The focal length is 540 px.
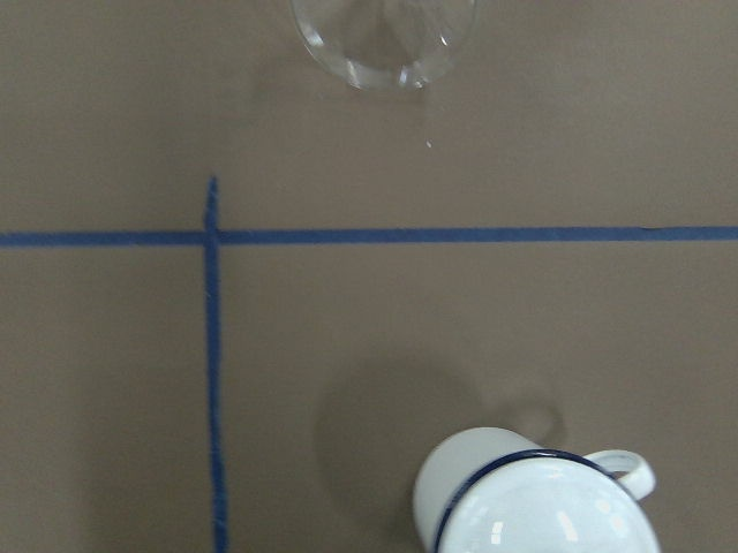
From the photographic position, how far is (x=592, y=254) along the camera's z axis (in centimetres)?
36.7

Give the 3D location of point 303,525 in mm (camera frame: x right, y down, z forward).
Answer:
(-42, 158, 343)

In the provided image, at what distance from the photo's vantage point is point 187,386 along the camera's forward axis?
0.34 metres

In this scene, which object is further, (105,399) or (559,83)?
(559,83)

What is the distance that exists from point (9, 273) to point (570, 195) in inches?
14.71

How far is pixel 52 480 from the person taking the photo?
33.5 centimetres

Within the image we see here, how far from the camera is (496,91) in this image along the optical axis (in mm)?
371

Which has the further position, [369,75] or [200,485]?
[369,75]

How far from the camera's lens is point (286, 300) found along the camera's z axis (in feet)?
1.16

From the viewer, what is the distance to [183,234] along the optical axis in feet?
1.15

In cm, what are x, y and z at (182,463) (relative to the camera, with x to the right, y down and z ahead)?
(-11.9, 11.7, 34.1)

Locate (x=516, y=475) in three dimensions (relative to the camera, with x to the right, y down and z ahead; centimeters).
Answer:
(7.0, 9.3, 25.6)

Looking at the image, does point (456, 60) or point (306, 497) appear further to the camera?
point (456, 60)

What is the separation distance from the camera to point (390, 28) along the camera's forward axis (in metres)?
0.37

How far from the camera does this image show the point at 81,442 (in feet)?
1.11

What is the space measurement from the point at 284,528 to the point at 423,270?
18.9cm

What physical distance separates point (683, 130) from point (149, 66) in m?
0.37

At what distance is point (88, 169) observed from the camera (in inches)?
13.78

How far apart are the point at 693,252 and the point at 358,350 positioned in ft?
0.80

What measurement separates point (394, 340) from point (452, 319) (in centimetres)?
4.1

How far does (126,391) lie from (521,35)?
0.36 meters
